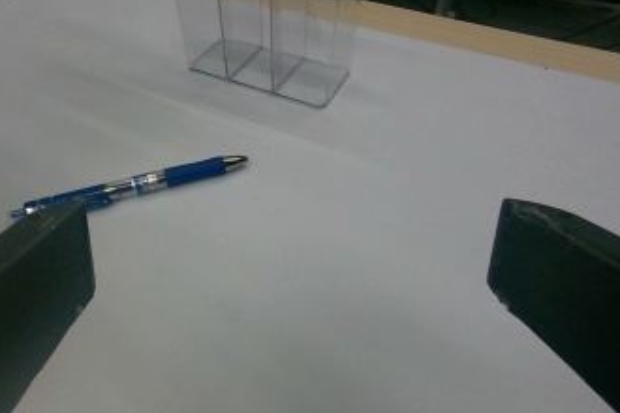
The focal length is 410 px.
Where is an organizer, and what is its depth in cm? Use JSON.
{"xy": [267, 14], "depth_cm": 27.0}
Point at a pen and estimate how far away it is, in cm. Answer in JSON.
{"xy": [100, 194], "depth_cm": 25.2}
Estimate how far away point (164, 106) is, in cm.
32.0
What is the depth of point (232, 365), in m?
0.189
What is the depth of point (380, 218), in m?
0.239
